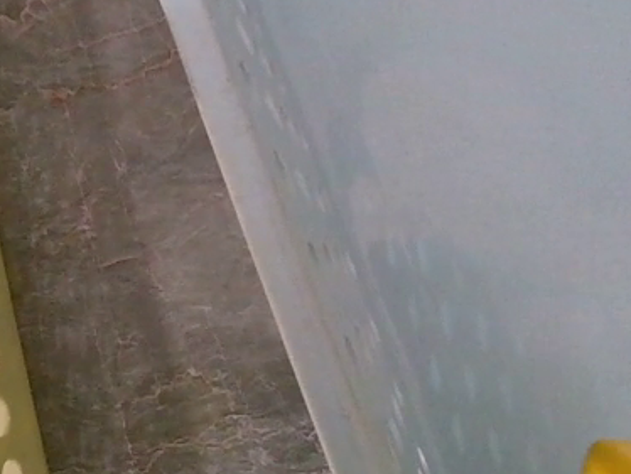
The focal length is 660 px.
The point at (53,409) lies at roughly 6.8 inches from the camera.
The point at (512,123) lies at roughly 6.4 inches from the camera.
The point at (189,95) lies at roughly 6.8 inches from the camera.
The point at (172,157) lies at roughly 6.8 inches from the camera.
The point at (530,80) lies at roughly 6.4 inches from the camera.
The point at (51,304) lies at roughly 6.9 inches from the camera.
